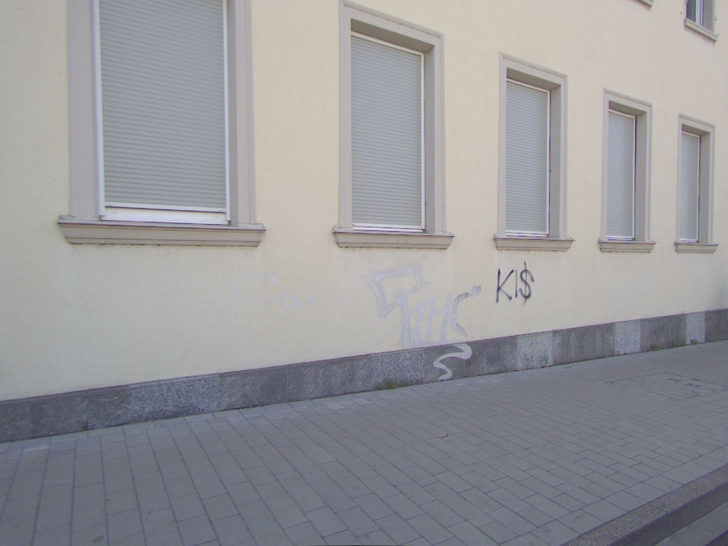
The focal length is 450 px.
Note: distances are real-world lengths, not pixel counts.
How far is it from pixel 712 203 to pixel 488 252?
664 centimetres

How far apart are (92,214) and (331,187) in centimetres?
218

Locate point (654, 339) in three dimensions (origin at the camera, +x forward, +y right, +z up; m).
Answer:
(8.19, 5.28, -1.17)

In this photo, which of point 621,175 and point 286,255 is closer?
point 286,255

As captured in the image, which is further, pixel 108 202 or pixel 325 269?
pixel 325 269

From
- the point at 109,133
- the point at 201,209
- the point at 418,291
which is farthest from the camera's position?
the point at 418,291

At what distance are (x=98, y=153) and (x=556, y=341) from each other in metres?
6.20

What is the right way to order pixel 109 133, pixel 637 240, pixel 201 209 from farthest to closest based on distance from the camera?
pixel 637 240 → pixel 201 209 → pixel 109 133

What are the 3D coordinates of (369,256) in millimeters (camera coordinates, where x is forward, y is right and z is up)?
(4951, 58, 169)

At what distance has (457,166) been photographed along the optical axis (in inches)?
222

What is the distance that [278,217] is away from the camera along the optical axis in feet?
14.4

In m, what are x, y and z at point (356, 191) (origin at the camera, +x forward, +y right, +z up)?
(5.00, -0.08, 0.87)

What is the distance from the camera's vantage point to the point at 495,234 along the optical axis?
5.94 m

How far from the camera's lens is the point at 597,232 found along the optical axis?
7233mm

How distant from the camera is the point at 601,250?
7257mm

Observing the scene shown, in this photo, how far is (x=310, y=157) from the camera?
4547 mm

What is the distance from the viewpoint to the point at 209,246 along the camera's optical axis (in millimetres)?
4054

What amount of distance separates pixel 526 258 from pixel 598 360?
200cm

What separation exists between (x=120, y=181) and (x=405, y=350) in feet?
11.0

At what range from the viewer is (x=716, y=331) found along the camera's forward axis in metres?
9.64

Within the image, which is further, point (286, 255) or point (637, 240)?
point (637, 240)

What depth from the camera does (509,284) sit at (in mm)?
6159

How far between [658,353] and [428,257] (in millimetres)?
4847
